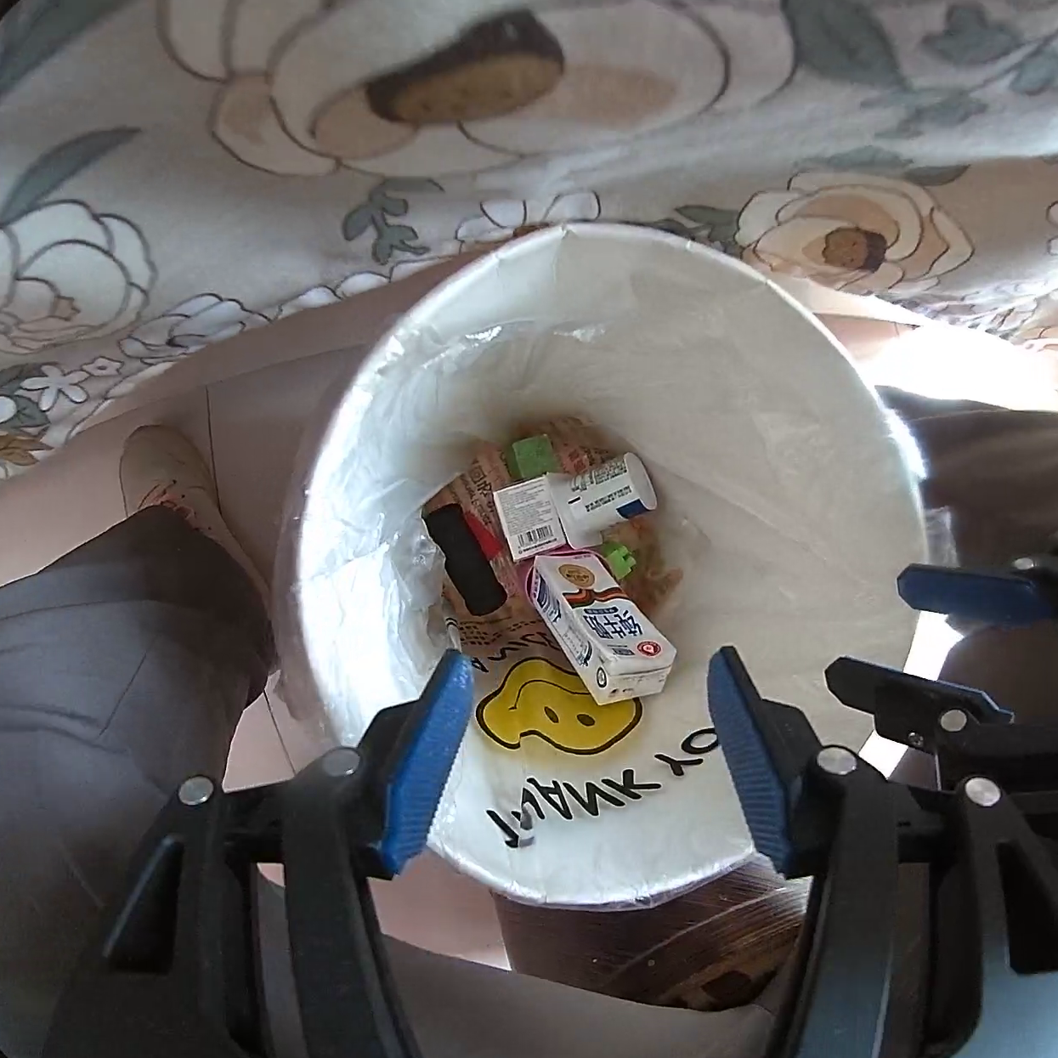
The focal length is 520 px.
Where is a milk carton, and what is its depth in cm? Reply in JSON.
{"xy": [607, 640], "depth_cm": 31.1}
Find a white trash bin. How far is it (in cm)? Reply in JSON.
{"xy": [802, 444], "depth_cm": 23.3}
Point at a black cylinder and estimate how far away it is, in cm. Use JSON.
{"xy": [466, 559], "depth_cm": 38.9}
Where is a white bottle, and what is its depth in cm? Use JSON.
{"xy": [611, 495], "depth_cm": 37.8}
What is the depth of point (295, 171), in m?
0.065
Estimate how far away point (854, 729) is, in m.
0.206
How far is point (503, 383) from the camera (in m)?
0.274
